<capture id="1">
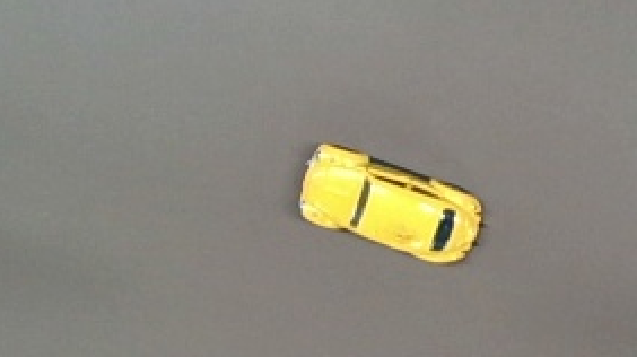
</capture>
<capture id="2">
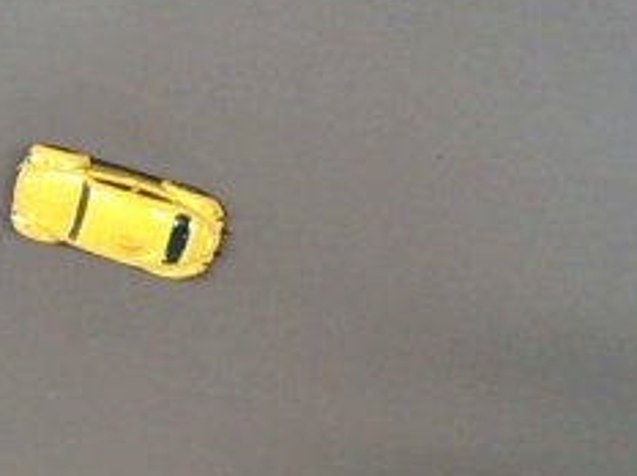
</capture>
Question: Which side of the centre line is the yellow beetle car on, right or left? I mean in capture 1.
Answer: right

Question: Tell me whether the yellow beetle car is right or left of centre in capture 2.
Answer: left

